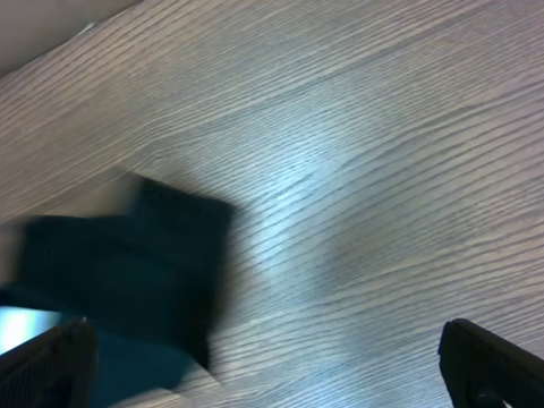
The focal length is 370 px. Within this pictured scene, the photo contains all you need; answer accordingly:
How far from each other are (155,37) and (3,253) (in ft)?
1.031

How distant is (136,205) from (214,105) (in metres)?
0.142

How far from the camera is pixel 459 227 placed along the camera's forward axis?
363 millimetres

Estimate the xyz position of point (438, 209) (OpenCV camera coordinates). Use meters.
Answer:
(0.165, 0.005, 0.366)

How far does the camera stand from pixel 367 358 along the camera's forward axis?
377 millimetres

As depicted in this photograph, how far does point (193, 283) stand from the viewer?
0.401 meters

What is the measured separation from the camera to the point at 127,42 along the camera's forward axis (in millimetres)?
412

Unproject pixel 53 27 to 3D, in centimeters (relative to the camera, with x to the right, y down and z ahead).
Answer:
(-24.6, -19.8, 40.6)

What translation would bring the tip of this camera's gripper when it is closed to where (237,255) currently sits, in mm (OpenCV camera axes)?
(-36, 21, 301)

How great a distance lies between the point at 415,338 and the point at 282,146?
0.777 ft

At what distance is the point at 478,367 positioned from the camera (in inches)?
3.12

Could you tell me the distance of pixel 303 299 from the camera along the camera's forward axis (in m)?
0.386

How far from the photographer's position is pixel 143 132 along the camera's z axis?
0.410 m

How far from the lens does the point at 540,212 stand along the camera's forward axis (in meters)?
0.352

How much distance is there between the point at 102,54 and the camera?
0.416 metres

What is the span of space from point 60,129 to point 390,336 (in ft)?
1.417

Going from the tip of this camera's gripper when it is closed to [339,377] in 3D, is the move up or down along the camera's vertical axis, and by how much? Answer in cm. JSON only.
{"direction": "down", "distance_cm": 14.6}

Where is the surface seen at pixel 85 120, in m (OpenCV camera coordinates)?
(-0.216, -0.096, 0.420)

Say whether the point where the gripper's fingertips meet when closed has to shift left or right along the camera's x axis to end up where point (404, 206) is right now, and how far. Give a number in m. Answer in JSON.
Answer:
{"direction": "right", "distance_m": 0.134}

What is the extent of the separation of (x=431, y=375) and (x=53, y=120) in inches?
19.65

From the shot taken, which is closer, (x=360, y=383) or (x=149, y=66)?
(x=360, y=383)

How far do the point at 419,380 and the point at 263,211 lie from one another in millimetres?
233

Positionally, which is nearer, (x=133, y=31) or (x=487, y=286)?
(x=487, y=286)

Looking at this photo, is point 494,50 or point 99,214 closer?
point 494,50

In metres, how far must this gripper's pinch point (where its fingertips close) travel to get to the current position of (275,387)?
0.337
